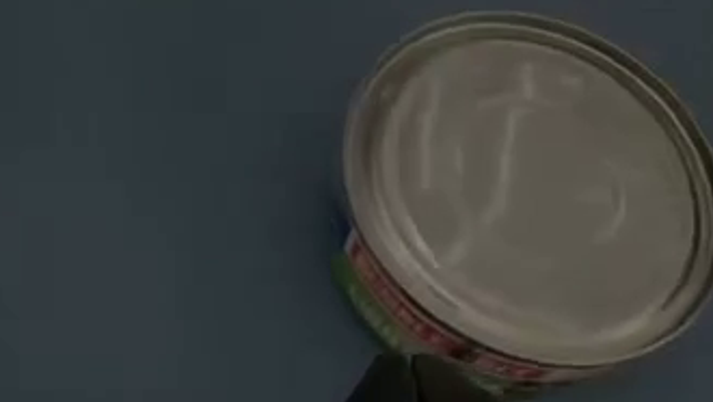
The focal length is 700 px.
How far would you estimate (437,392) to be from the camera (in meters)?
0.088

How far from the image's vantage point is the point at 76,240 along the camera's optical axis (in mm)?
159

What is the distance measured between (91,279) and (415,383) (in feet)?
0.307

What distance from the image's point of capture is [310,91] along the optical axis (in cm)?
19.1

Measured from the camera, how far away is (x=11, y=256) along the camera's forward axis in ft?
0.509

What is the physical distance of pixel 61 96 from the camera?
0.177 m

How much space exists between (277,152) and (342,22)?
48 mm

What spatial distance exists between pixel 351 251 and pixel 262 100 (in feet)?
0.163

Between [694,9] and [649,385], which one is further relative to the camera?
[694,9]

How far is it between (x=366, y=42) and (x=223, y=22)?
0.131 feet

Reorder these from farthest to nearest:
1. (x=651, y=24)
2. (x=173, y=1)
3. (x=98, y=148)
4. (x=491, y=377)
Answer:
(x=651, y=24), (x=173, y=1), (x=98, y=148), (x=491, y=377)

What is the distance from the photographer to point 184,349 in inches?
5.98

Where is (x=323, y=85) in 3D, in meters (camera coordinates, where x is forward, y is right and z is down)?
(0.193, -0.009, -0.031)

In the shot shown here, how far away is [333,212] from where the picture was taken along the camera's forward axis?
0.573 ft

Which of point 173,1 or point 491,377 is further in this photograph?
point 173,1

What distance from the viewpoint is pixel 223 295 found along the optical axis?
0.523ft

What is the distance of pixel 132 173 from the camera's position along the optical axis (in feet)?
0.558

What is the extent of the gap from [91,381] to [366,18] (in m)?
0.124

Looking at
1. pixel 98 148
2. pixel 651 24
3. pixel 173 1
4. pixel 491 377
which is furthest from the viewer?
pixel 651 24

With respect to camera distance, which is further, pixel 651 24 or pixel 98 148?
pixel 651 24

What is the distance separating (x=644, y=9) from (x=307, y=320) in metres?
0.150

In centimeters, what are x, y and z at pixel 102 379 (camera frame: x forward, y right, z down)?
(14.6, -5.4, 3.8)

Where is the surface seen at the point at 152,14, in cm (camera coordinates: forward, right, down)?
(19.4, -5.6, -5.0)
